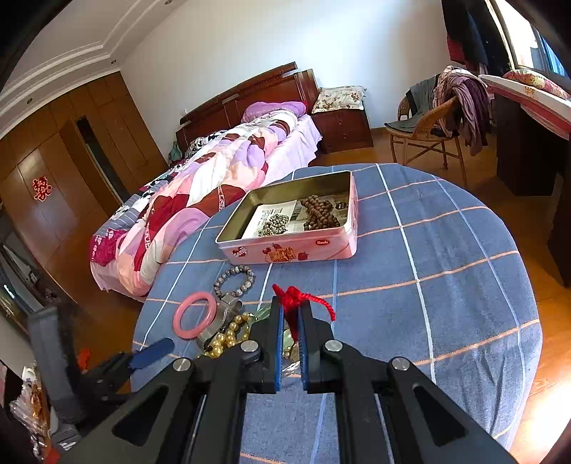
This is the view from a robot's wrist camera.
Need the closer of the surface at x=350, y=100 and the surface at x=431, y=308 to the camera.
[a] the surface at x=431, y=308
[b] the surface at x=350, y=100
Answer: a
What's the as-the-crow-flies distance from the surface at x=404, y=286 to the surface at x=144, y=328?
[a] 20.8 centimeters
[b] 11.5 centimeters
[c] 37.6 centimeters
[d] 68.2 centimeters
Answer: c
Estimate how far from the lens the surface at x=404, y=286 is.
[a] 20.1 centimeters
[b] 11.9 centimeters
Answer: a
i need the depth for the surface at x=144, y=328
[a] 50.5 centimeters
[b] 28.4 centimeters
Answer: b
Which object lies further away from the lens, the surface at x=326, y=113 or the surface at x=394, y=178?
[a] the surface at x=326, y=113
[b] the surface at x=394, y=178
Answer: a
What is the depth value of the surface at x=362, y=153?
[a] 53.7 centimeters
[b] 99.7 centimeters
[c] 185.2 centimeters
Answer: c
